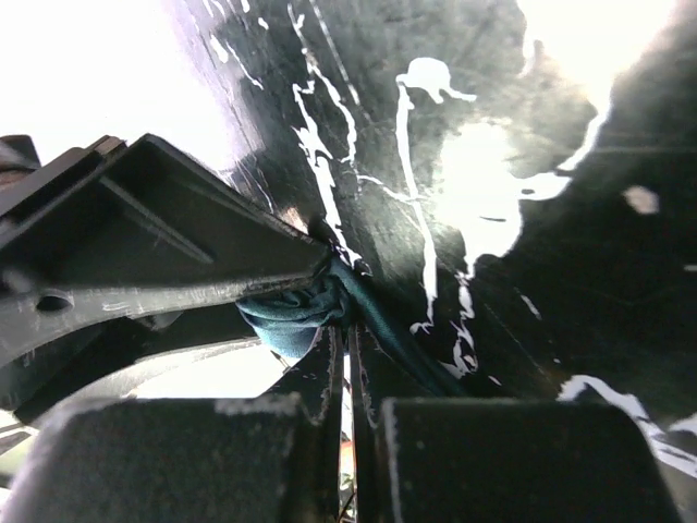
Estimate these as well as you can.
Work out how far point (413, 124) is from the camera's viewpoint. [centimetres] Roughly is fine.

approximately 6 centimetres

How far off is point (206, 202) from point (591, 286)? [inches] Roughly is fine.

approximately 5 inches

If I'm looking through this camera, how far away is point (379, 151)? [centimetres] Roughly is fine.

approximately 7 centimetres

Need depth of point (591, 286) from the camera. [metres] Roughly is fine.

approximately 0.05 metres

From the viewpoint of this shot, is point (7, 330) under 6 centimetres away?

no

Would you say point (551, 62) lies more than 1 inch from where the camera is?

yes

